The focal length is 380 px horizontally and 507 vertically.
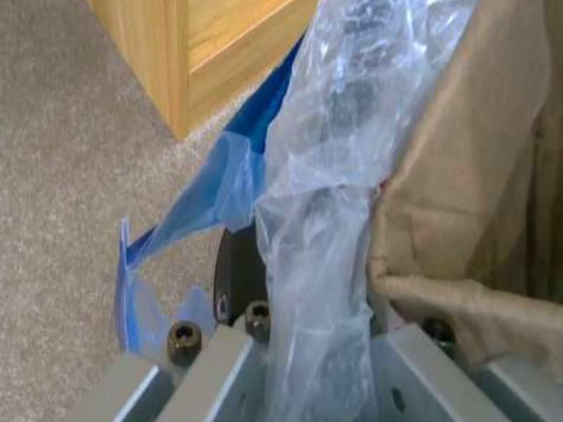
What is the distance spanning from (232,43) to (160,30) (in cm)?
9.4

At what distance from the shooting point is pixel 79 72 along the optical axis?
0.498 m

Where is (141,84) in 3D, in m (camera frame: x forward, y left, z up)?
(0.512, 0.193, 0.131)

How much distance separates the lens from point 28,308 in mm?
388

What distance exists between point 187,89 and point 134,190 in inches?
4.53

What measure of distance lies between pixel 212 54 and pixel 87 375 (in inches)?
11.87

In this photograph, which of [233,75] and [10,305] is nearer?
[10,305]

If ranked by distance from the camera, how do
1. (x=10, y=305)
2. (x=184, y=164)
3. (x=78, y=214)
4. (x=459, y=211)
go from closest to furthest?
(x=459, y=211), (x=10, y=305), (x=78, y=214), (x=184, y=164)

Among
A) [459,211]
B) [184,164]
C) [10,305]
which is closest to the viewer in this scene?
[459,211]

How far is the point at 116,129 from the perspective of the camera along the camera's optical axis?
1.581 ft

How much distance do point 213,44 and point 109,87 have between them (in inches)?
6.51

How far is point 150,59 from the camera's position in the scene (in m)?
0.451

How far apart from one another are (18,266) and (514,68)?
1.524ft

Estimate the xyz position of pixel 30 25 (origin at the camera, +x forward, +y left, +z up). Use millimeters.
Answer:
(505, 350, 196)

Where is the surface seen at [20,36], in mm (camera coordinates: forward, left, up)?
(496, 360, 182)

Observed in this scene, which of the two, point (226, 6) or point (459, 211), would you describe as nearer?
point (459, 211)

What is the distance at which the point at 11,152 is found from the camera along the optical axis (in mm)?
440

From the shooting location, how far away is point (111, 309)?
0.408 metres

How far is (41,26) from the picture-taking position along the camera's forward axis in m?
0.508

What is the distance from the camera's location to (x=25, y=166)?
1.440 ft

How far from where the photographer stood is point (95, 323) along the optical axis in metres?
0.399

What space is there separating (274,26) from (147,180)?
22.6 centimetres

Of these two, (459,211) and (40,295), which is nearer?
(459,211)
